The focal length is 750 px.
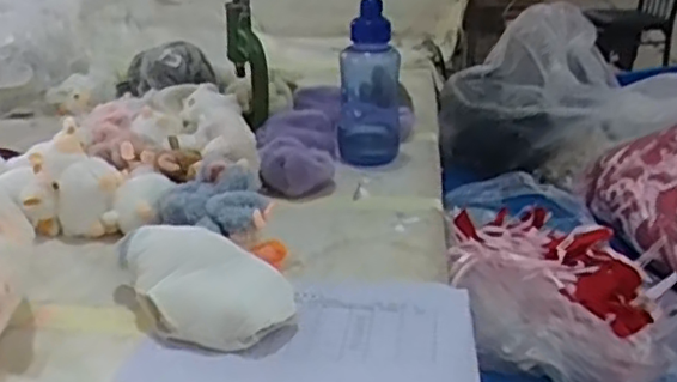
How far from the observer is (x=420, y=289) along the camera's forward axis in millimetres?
761

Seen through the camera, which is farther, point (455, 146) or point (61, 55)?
point (455, 146)

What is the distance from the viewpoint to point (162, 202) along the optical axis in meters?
0.861

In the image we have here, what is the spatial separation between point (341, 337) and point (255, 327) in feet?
0.262

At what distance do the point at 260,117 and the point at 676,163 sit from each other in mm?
665

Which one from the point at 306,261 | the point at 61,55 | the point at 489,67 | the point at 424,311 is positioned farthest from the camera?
the point at 489,67

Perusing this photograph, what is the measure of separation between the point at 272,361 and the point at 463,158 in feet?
3.114

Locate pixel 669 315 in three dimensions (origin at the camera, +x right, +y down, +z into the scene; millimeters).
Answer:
(418, 157, 963)

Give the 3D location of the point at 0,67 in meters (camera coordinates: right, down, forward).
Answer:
(-0.563, -0.205, 1.245)

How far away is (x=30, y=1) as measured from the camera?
135.2 centimetres

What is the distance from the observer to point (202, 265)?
2.370ft

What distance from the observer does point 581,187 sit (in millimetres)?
1368

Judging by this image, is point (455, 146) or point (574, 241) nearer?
point (574, 241)

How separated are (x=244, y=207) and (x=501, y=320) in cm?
33.8

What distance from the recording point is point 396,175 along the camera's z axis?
1023mm

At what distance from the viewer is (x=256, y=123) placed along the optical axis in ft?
3.661

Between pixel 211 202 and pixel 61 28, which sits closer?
pixel 211 202

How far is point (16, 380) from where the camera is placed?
617mm

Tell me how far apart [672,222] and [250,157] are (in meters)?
0.618

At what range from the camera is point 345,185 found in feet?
3.319

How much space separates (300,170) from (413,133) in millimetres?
279

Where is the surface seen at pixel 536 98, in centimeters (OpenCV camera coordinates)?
(36.2, -16.8, 138.6)

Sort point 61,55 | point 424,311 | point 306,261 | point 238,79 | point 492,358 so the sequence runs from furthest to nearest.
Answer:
point 61,55 → point 238,79 → point 492,358 → point 306,261 → point 424,311
